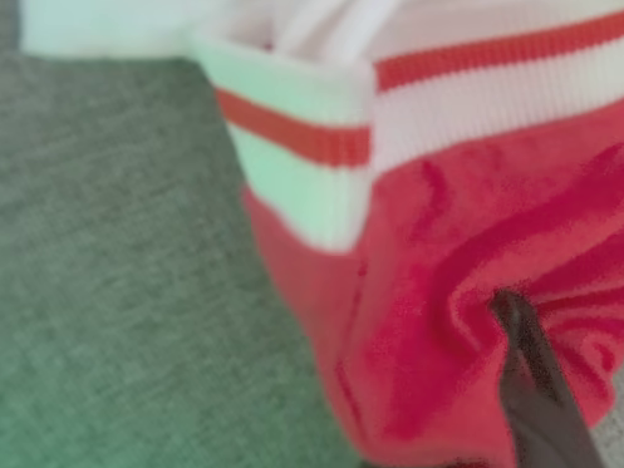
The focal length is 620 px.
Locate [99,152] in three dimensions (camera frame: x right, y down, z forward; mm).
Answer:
(-24, -10, 84)

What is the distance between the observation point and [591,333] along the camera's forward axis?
9.2cm

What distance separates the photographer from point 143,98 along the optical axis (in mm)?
86

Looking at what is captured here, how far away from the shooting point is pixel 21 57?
83 mm

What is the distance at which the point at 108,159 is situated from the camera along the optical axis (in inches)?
3.32

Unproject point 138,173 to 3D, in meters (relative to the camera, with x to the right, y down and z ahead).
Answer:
(-0.020, -0.007, 0.085)

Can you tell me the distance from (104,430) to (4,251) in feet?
0.078

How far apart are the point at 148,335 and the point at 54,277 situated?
0.040ft

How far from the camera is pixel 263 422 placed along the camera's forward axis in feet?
0.284

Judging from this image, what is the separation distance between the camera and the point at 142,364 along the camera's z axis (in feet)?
0.275

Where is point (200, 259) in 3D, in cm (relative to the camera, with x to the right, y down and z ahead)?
(-1.3, 0.3, 8.6)

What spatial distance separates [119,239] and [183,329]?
0.013m

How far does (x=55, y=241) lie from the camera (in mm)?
83

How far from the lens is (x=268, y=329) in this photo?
87mm

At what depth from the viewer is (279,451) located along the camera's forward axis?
0.284ft
